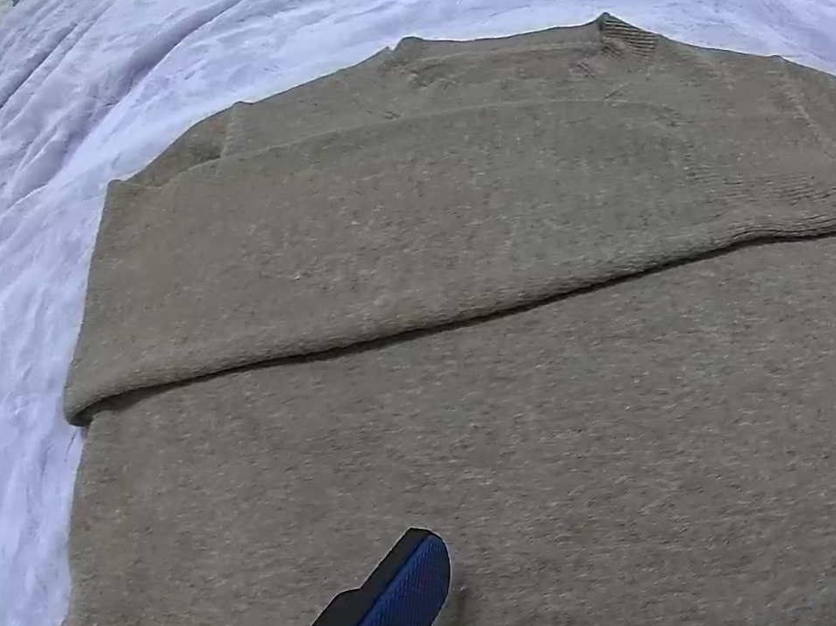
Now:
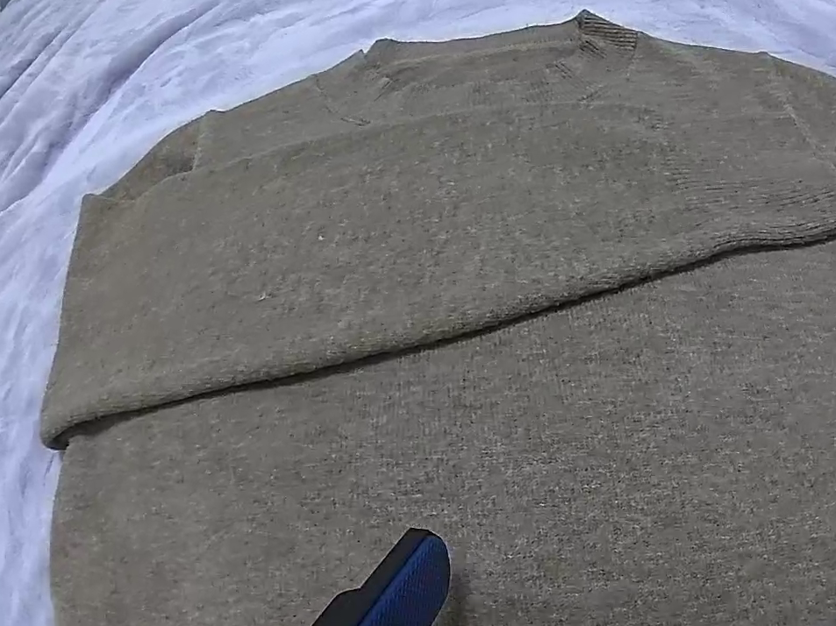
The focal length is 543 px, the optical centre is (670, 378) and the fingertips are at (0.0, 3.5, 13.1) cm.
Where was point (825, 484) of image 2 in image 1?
out of view
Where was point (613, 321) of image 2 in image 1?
[639, 302]
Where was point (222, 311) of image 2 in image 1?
[256, 290]
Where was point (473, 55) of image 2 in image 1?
[499, 54]
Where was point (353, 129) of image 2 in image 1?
[383, 121]
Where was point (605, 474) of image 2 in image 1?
[633, 442]
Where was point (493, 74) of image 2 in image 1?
[519, 72]
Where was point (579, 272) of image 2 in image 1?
[606, 256]
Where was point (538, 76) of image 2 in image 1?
[562, 75]
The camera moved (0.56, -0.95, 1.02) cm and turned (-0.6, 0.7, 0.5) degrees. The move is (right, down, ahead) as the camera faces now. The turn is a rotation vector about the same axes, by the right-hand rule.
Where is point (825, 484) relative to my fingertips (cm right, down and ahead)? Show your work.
Same point in image 1: out of view, so can't triangulate
Depth by eye ≈ 15.9 cm
Right of the camera ≈ 4.7 cm
Down from the camera ≈ 3.2 cm
Offset = (right, down, depth) - fingertips = (4.7, 3.2, 15.9) - (0.0, 3.5, 13.1) = (4.7, -0.3, 2.8) cm
Is that point where the fingertips would close? no
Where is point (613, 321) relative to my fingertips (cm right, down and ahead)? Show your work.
Same point in image 1: (639, 302)
Lens distortion: small
Corrected for the turn = (639, 302) rotated by (0.6, -0.7, -0.5) degrees = (632, 296)
Disparity in y = 296 - 321 = -25 px
Pixels from centre = 296 - 378 = -82 px
Depth = (focal length * move down - pixels from centre * move ahead) / disparity = (543 * (-0.95) - (-82) * 1.02) / (-25) = (-515.85 - (-83.64)) / (-25) = -432.21 / (-25) = 17.3 cm
Right of the camera = (x - centre x) * depth / focal length = (613 - 670) * 17.3 / 543 = -1.8 cm
Down from the camera = (y - centre y) * depth / focal length = (321 - 378) * 17.3 / 543 = -1.8 cm
Offset = (right, down, depth) - fingertips = (-1.8, -1.8, 17.3) - (0.0, 3.5, 13.1) = (-1.8, -5.3, 4.2) cm
Is that point where the fingertips would close? no
